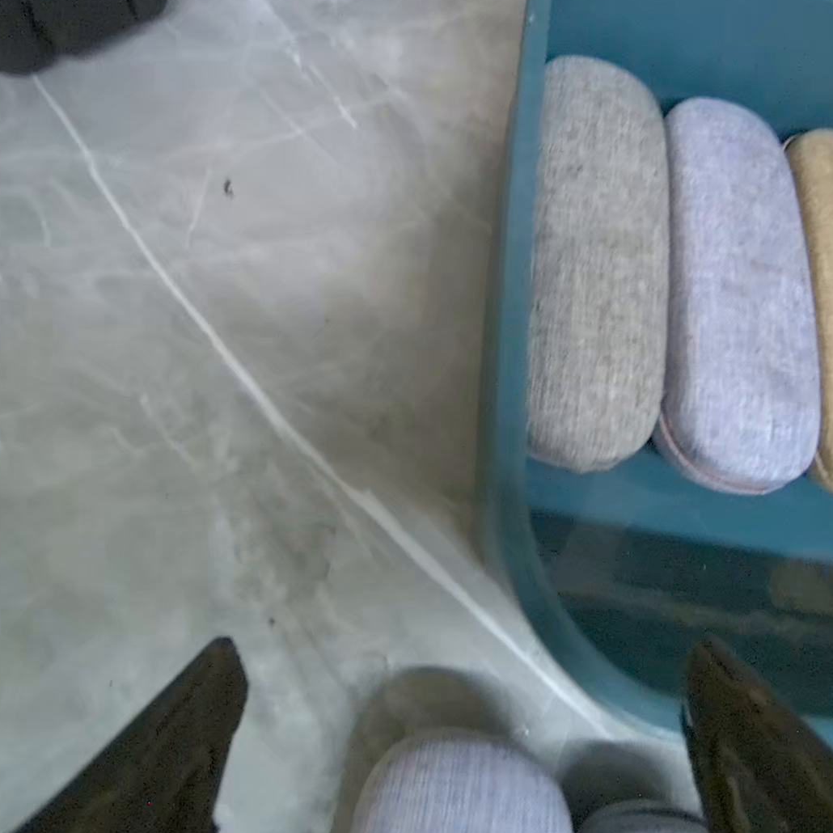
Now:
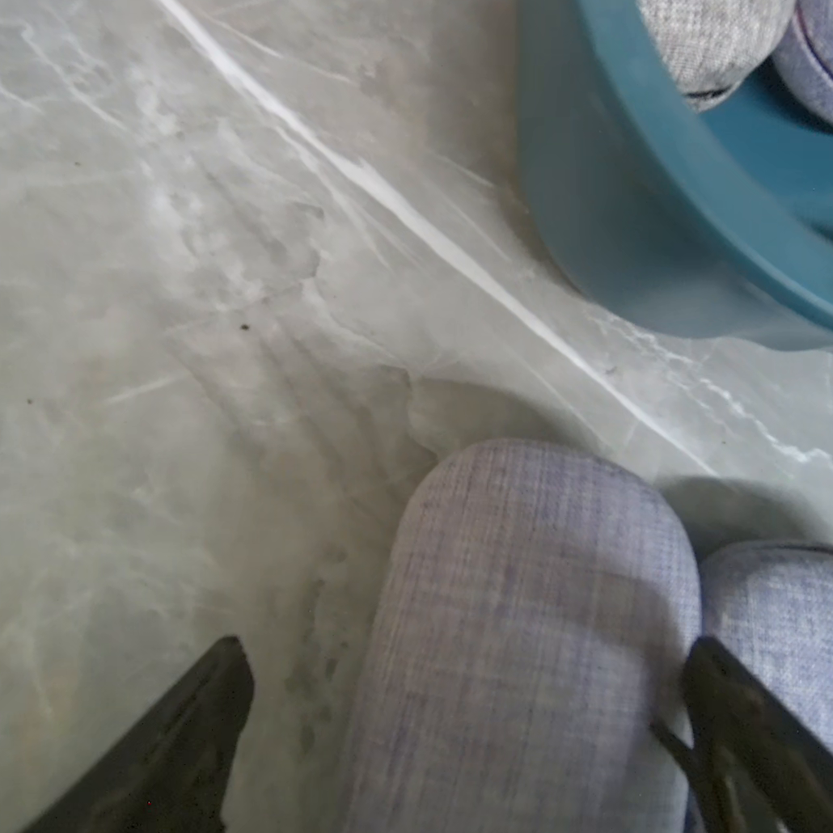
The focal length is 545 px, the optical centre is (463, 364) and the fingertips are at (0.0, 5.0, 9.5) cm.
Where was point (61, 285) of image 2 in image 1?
[143, 590]
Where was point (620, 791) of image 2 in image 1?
out of view
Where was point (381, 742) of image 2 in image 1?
out of view
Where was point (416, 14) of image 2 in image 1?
[412, 380]
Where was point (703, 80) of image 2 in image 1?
[597, 466]
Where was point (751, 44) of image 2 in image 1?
[628, 447]
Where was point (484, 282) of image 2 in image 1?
[447, 583]
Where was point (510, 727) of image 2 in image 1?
out of view
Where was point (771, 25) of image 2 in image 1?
[640, 434]
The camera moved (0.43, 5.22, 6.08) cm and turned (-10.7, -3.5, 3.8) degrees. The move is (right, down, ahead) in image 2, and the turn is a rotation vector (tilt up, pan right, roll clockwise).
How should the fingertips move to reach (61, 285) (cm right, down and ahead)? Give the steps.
In image 1: (143, 590)
Lens distortion: small, but non-square pixels can throw off triangulation
Depth ≈ 11.5 cm
Right of the camera = (x - centre x) · depth / focal length = (61 - 463) · 11.5 / 545 = -8.5 cm
Down from the camera = (y - centre y) · depth / focal length = (285 - 364) · 11.5 / 545 = -1.7 cm
Offset = (right, down, depth) - fingertips = (-8.5, -1.7, 11.5) - (0.0, 5.0, 9.5) = (-8.5, -6.7, 2.0) cm
Would closing now pinch that exact spot? no
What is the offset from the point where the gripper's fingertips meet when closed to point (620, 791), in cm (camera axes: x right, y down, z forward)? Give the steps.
In image 1: out of view, so can't triangulate
Depth ≈ 8.6 cm
Right of the camera ≈ 2.5 cm
Down from the camera ≈ 6.3 cm
Offset = (right, down, depth) - fingertips = (2.5, 6.3, 8.6) - (0.0, 5.0, 9.5) = (2.5, 1.3, -0.9) cm
Would closing now pinch that exact spot? maybe
